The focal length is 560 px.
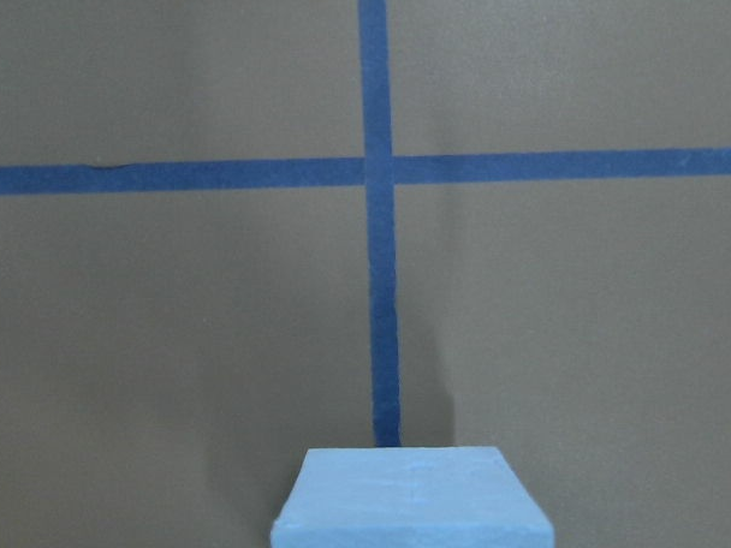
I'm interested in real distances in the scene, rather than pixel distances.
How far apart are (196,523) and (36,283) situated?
0.334 feet

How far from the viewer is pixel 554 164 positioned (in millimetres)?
195

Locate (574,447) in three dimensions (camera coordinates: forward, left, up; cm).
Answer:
(19.8, -7.4, -6.2)

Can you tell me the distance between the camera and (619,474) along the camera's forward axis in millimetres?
198

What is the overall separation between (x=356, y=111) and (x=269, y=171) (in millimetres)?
37

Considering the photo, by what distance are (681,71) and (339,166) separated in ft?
0.406

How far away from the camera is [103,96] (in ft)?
0.637

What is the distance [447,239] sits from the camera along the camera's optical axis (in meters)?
0.196

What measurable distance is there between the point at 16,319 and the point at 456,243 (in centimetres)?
15.7

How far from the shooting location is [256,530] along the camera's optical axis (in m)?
0.197

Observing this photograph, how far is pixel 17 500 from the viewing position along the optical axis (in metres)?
0.197

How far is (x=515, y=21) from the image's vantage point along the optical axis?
19.4 cm

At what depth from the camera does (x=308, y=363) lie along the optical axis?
196 millimetres

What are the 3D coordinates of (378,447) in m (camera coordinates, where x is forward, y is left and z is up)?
(0.197, -0.004, -0.062)

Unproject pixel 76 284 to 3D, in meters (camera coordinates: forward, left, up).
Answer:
(0.196, 0.101, -0.004)

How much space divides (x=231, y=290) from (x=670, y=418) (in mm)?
162

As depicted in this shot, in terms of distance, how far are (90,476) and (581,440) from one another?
17.5cm

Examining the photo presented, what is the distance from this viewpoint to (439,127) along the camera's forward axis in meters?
0.195
